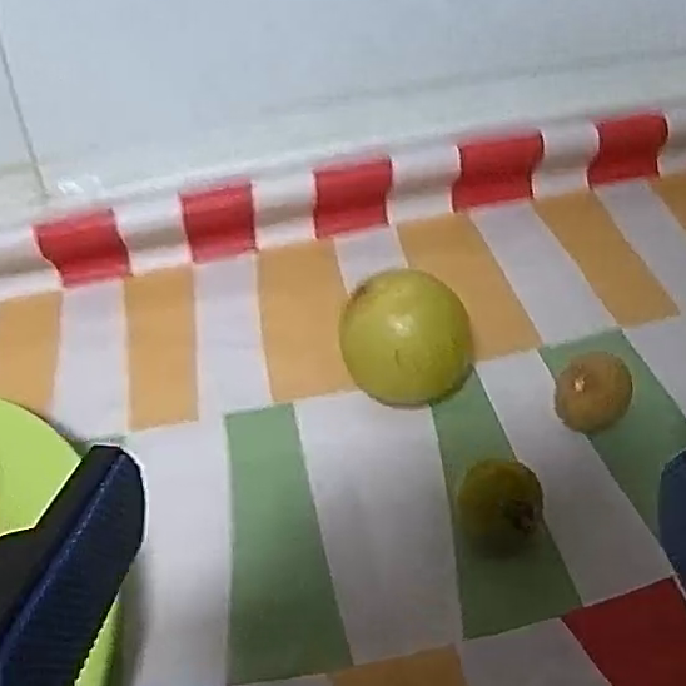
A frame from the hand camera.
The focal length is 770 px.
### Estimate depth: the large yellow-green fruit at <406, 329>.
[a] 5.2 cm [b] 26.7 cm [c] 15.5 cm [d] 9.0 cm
[b] 26.7 cm

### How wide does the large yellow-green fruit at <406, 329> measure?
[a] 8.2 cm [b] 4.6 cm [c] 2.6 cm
[b] 4.6 cm

